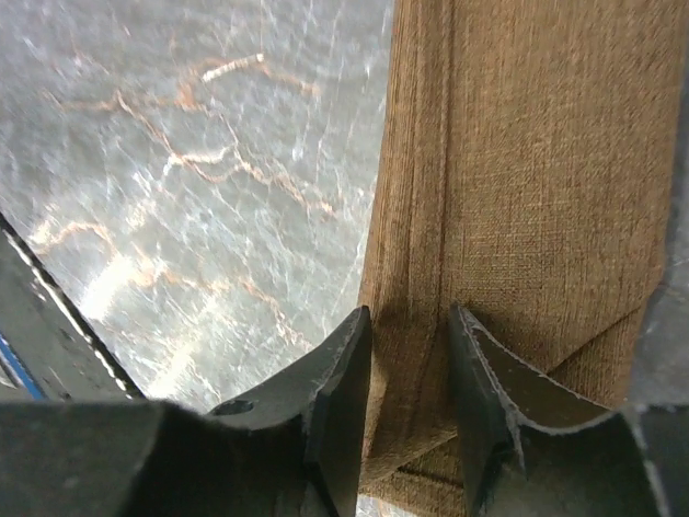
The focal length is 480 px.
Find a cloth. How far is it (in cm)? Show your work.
Location: (521, 205)
Edge pixels: (368, 241), (661, 271)
Apparent span = √((661 − 368)² + (271 − 241)²) = 295 px
Actual span ≈ 9.2 cm
Depth = focal length × actual span / apparent span = 480 × 9.2 / 295 = 15.0 cm
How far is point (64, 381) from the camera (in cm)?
26.2
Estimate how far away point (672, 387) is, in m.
0.134
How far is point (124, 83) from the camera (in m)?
0.219
